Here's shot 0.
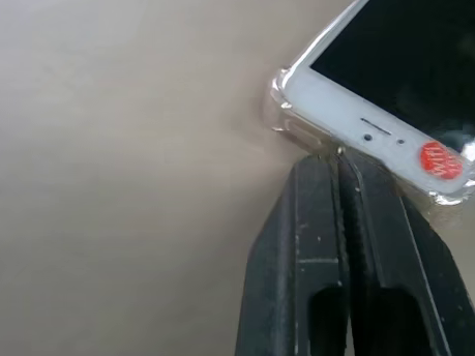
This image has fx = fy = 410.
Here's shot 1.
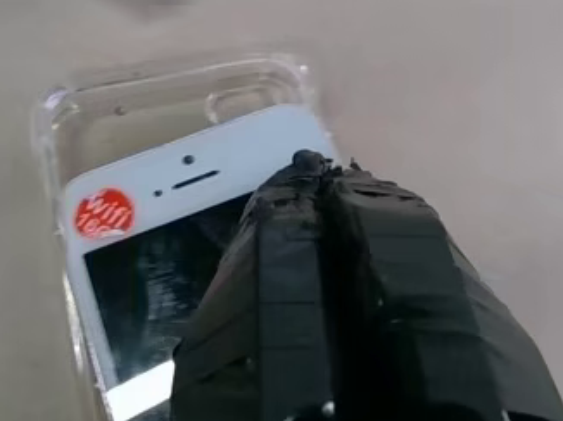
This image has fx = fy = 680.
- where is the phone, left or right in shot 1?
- left
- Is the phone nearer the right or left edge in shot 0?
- right
